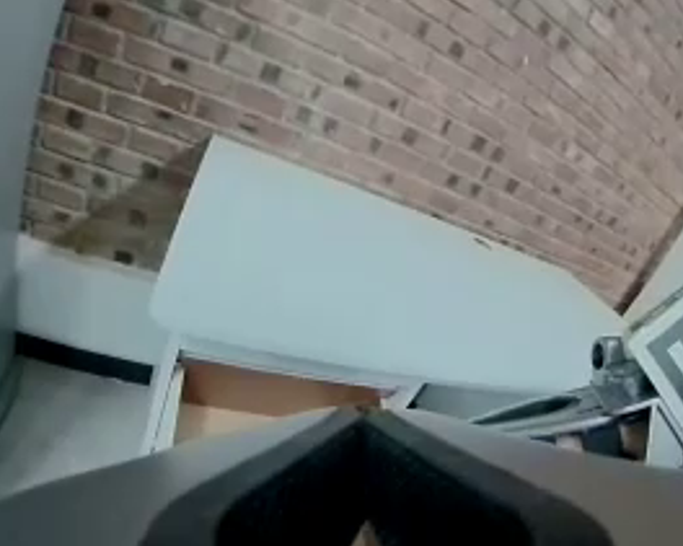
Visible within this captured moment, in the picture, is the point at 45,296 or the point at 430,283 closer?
the point at 430,283

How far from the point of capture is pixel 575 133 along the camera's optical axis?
101.7 centimetres

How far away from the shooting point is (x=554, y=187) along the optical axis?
1108mm

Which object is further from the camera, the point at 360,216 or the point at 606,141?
the point at 606,141

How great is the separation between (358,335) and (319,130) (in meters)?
0.586

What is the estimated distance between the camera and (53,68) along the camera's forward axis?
25.32 inches

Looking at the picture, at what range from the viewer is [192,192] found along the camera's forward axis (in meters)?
0.531

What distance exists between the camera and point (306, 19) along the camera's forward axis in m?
0.714

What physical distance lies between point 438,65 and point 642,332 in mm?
850

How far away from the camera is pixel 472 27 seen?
2.586ft

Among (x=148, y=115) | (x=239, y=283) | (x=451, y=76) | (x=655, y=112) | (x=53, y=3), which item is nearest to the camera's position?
(x=239, y=283)

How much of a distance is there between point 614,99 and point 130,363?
5.382ft

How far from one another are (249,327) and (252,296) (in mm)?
51

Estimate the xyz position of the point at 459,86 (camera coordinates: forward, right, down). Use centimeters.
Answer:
(86.7, 29.0, -45.8)

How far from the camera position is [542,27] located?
2.674 ft

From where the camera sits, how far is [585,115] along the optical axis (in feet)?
3.248

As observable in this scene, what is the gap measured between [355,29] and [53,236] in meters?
0.866

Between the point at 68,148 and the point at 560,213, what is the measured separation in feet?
4.613

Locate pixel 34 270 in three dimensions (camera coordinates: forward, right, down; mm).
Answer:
(839, -756, 12)

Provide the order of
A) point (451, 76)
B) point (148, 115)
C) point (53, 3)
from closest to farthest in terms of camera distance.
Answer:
point (53, 3)
point (148, 115)
point (451, 76)

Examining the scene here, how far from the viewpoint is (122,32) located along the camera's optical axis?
2.116 ft

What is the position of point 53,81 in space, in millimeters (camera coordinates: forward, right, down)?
(658, -613, -381)

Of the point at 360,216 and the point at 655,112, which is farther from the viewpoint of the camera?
the point at 655,112
